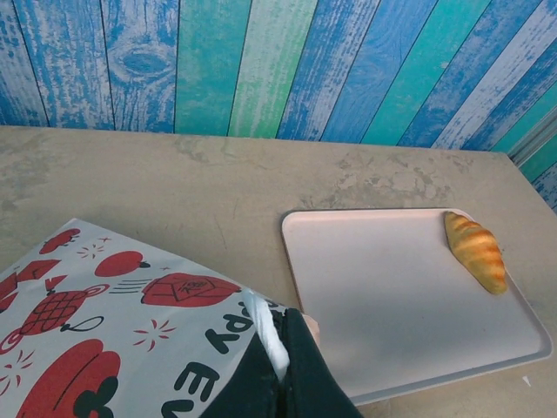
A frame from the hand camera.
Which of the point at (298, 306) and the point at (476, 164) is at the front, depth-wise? the point at (298, 306)
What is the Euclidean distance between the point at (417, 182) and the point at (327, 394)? 26.7 in
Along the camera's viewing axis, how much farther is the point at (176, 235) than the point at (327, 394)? 15.9 in
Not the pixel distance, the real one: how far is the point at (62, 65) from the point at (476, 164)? 32.4 in
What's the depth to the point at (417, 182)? 26.5 in
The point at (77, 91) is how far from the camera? 19.8 in
